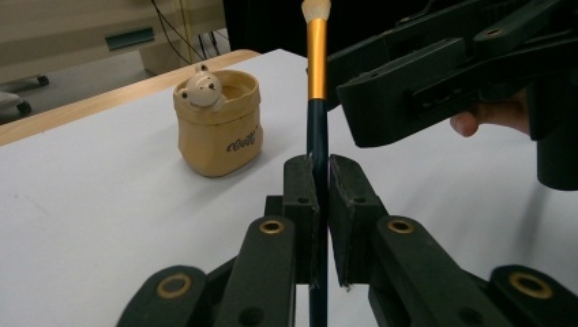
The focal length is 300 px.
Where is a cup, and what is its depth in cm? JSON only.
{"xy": [220, 126], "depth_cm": 25.4}
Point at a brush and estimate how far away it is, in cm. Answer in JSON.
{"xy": [316, 82], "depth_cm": 10.1}
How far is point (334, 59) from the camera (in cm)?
14.5
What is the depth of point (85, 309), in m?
0.190
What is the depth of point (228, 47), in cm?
179.4
